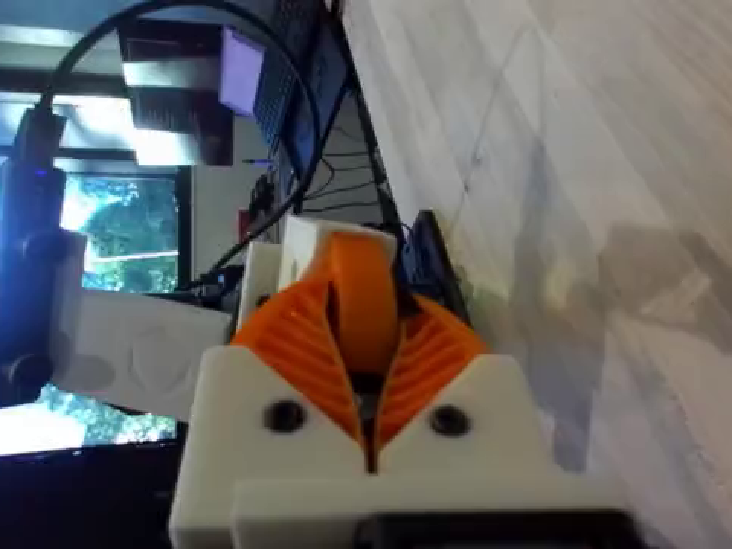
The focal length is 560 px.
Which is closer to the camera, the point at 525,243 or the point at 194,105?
the point at 525,243

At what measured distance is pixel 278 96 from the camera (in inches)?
44.75

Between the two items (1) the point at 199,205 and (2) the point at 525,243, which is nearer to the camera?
(2) the point at 525,243

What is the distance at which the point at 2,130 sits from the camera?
9.870 feet

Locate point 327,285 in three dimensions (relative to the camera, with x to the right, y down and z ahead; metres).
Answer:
(-0.013, 0.004, 0.184)

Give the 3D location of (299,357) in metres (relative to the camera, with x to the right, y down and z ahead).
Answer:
(-0.019, 0.024, 0.164)

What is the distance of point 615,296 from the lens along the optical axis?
0.287 metres

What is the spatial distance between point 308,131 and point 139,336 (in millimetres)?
858

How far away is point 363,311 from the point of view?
0.179 m

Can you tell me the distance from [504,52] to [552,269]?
158mm

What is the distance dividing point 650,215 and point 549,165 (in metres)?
0.086

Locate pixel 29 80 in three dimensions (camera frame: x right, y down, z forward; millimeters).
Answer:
(-1794, -1039, 2934)

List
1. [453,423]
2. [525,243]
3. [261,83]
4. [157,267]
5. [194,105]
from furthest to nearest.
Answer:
[157,267] → [194,105] → [261,83] → [525,243] → [453,423]

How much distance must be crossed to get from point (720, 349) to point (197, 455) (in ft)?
0.688

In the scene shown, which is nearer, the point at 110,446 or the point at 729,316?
the point at 729,316

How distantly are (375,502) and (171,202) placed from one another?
3526 mm

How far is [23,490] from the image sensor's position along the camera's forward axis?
62.45 inches

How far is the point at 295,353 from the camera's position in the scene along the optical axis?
0.164 metres

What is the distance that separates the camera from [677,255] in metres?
0.248

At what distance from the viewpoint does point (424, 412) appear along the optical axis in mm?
148

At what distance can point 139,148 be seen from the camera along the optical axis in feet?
6.926

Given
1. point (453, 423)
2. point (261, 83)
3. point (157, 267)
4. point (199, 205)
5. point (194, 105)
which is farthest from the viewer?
point (157, 267)

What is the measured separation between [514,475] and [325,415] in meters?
0.048
